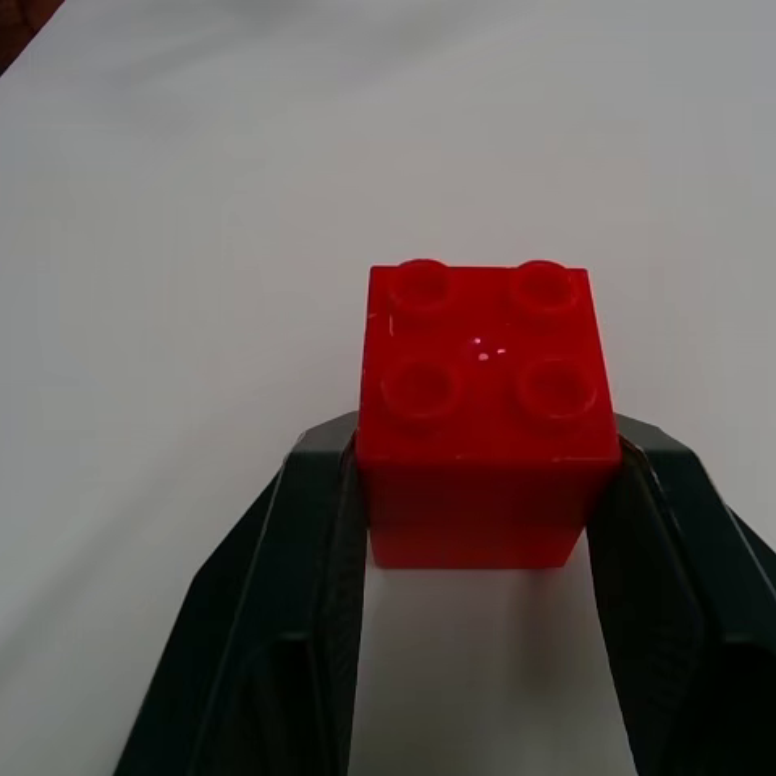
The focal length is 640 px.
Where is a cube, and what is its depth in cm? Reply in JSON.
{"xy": [490, 453], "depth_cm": 7.3}
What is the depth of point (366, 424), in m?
0.076
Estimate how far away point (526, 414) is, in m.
0.075
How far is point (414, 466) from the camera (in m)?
0.074
